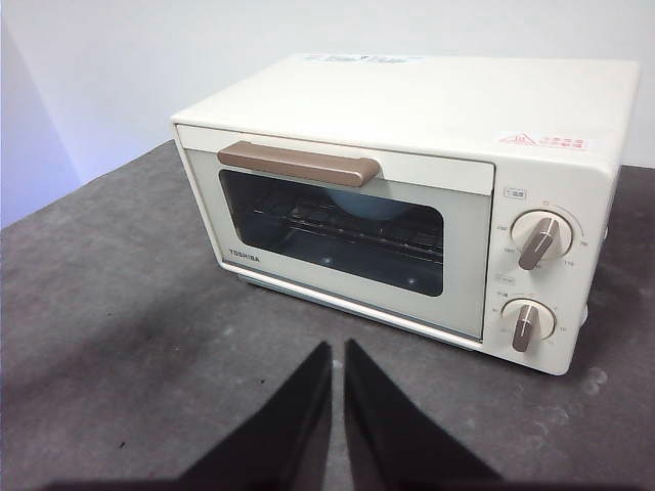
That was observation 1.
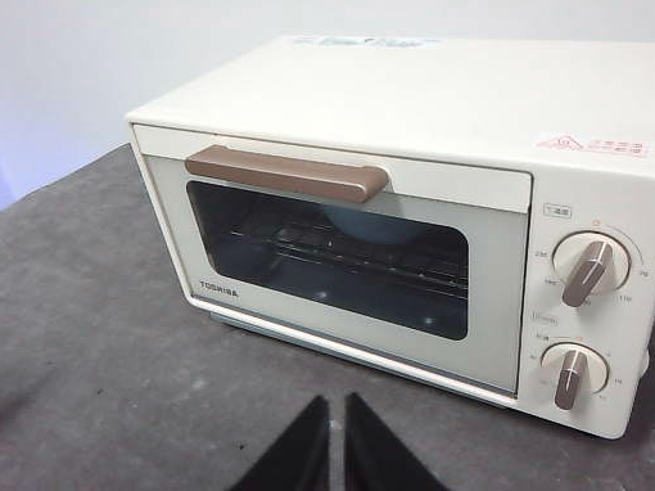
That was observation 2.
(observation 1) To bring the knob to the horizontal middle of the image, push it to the left.
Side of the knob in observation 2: right.
